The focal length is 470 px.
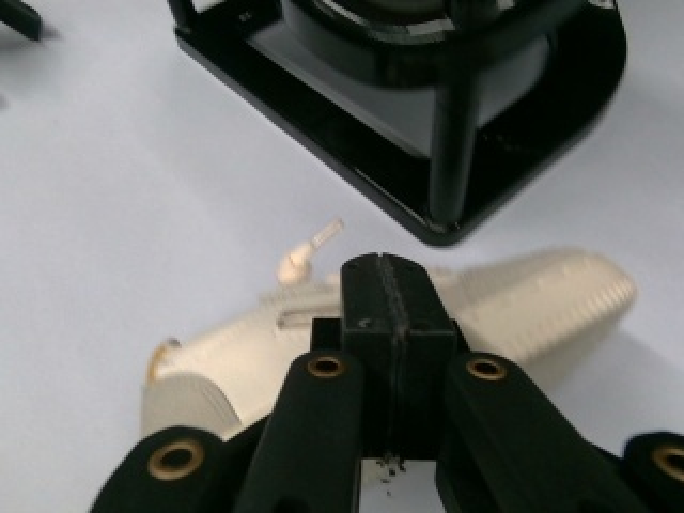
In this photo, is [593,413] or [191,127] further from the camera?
[191,127]

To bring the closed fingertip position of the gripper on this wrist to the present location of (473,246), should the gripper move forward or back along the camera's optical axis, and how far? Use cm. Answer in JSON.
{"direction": "forward", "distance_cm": 10.6}

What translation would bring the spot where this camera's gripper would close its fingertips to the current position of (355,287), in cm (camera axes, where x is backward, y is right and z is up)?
(2.3, -0.4, 0.1)

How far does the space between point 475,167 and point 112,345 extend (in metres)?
0.19

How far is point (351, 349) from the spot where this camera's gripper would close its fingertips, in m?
0.04

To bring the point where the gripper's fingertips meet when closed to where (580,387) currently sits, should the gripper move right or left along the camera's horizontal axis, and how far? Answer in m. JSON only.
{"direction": "right", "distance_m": 0.085}

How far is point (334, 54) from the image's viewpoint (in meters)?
0.16

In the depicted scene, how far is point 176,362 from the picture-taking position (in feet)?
0.44

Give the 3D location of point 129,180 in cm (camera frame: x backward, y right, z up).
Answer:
(-26.7, -12.4, 4.4)

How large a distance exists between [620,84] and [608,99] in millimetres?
31

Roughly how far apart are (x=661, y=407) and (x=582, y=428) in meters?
0.03

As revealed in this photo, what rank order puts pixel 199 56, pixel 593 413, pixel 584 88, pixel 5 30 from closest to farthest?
pixel 593 413 → pixel 584 88 → pixel 199 56 → pixel 5 30

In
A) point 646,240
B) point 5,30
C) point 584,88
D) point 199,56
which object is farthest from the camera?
point 5,30

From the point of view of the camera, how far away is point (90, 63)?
13.45 inches

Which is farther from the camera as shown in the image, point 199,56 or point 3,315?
point 199,56

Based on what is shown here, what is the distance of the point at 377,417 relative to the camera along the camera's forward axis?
7.7 centimetres

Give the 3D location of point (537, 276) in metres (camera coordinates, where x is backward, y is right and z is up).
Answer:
(-0.121, 0.051, -0.005)

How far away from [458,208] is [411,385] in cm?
14.1

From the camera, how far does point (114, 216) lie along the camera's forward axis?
253 mm

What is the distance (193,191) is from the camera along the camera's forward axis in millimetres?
257

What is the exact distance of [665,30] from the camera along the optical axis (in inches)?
11.36

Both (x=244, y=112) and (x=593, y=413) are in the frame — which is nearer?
(x=593, y=413)

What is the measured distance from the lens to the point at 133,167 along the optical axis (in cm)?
27.3

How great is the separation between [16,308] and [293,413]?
227mm

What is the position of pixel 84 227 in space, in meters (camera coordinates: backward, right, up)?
(-0.251, -0.141, 0.016)

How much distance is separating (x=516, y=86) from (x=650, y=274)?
0.437ft

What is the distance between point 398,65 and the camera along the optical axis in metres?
0.15
